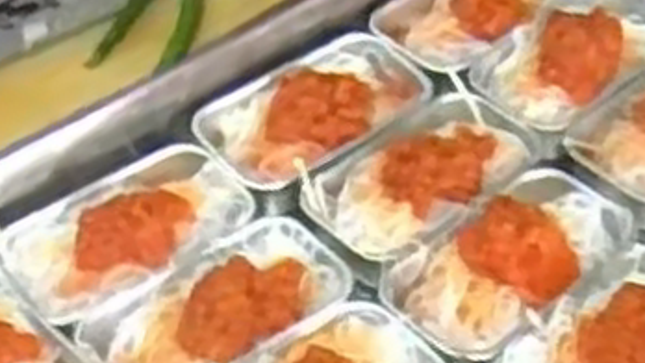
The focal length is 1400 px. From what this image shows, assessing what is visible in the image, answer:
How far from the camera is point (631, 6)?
0.758 m

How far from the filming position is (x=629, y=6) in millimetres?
758

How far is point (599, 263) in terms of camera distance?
0.631 metres

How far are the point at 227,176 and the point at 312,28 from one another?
0.117 m

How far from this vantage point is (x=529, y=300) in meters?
0.614

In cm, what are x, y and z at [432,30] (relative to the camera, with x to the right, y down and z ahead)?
(6.0, -8.3, 76.1)

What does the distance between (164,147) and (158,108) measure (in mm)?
22

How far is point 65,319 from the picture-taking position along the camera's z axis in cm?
63.7

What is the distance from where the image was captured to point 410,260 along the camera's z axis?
643 millimetres

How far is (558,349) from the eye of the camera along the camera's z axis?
0.592m

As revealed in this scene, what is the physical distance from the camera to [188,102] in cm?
72.7

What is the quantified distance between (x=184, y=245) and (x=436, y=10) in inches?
8.56

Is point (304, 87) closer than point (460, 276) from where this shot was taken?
No

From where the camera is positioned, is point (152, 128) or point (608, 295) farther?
point (152, 128)

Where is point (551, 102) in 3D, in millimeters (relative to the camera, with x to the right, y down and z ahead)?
(117, -40, 708)

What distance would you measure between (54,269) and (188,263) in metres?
0.064

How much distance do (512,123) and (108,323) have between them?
8.86 inches

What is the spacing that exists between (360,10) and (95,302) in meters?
0.235

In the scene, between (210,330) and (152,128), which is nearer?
(210,330)

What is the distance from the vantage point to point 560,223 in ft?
2.116

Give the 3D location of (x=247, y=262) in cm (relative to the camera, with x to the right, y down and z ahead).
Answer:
(-3.4, 3.7, 64.4)
